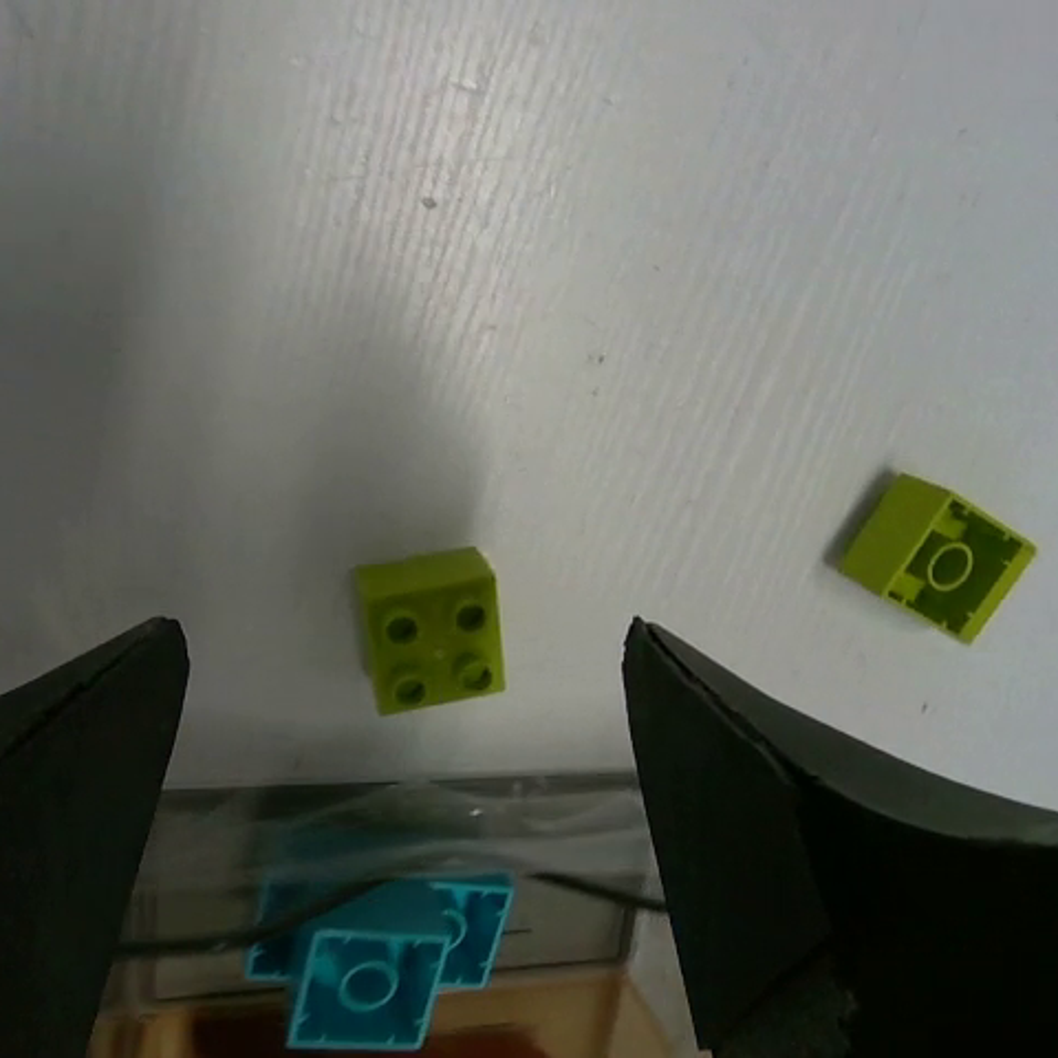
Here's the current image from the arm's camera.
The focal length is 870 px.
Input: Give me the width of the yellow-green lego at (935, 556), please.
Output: 4.0 cm.
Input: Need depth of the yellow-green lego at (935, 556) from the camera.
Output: 22.0 cm.
